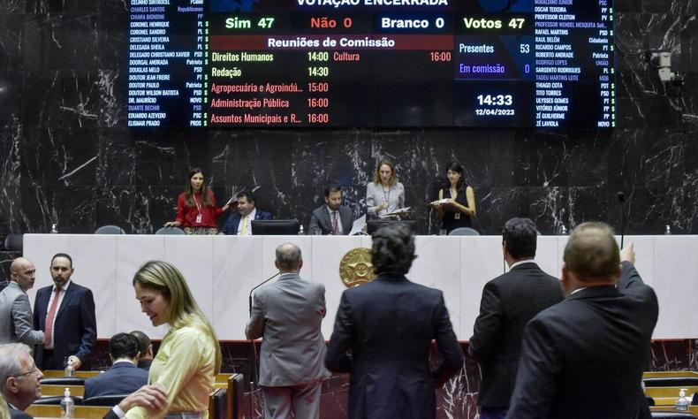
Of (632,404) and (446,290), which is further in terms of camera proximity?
(446,290)

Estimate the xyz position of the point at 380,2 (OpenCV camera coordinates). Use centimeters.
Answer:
(41, -272, 1177)

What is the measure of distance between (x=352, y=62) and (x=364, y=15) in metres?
0.64

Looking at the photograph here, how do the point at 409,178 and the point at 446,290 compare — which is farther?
the point at 409,178

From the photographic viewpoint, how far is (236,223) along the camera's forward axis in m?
11.5

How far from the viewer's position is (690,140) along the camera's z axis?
12492 mm

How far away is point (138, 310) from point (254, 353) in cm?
171

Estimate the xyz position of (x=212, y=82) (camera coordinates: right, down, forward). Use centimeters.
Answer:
(-179, -166, 1173)

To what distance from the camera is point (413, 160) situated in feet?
40.6

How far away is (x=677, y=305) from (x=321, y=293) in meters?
4.38

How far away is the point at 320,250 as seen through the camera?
8.95 metres

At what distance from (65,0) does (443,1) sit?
5.35 metres

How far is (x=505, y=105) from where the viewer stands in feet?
38.5

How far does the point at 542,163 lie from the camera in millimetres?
12344

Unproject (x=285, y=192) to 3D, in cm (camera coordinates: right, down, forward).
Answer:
(-87, -24, 1240)

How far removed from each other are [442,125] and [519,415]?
31.1 ft

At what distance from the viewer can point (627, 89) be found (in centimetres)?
1248

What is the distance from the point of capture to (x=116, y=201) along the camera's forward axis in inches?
491

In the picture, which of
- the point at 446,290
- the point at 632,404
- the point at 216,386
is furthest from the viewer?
the point at 446,290

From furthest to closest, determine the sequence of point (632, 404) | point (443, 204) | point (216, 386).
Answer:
point (443, 204), point (216, 386), point (632, 404)

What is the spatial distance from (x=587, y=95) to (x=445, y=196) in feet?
7.64

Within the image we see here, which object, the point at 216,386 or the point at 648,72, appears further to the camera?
the point at 648,72

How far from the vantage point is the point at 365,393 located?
3941mm
